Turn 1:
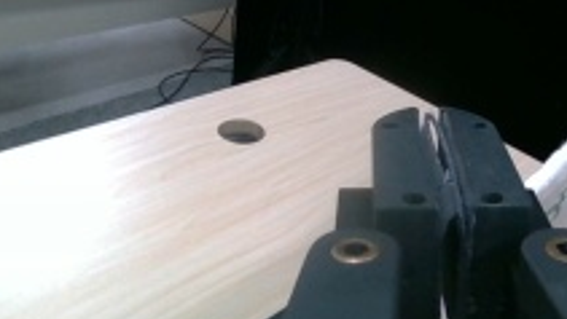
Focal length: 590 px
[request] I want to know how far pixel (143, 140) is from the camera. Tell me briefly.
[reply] Close to 60.3 cm.
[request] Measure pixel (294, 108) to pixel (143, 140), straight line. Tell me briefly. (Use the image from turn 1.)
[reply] It's about 17.9 cm.
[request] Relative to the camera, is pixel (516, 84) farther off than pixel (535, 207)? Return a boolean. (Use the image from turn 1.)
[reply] True
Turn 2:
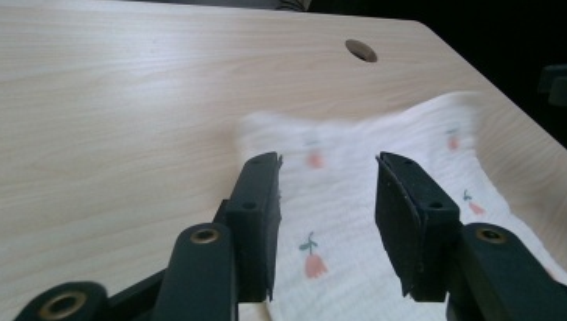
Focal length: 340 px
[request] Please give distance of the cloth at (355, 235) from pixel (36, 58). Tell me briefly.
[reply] approx 26.6 cm
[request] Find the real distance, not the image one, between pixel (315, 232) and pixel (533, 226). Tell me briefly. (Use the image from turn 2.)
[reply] About 25.3 cm apart.
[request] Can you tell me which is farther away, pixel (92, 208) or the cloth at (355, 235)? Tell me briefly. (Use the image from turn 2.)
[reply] The cloth at (355, 235) is more distant.
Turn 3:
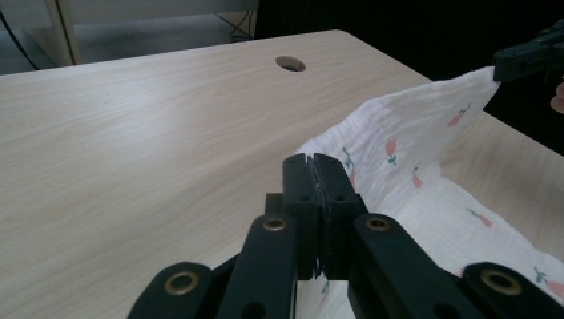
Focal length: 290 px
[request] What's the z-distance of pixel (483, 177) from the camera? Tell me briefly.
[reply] 36.3 cm or so.
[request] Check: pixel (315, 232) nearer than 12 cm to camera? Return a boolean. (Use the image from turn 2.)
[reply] False
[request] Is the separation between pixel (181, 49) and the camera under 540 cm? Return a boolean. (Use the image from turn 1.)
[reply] True
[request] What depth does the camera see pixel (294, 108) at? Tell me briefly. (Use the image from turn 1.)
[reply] Approximately 69.3 cm.
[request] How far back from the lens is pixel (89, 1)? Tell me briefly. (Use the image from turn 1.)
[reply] Maybe 169.0 cm.
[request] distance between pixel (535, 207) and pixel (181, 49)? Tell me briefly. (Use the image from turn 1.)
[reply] Approximately 230.5 cm.
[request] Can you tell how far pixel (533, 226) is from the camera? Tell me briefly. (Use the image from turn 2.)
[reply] 33.4 cm or so.
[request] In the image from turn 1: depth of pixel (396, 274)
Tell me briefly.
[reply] Around 6.6 cm.
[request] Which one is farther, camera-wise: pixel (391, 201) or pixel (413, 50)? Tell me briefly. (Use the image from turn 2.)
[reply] The more distant is pixel (413, 50).
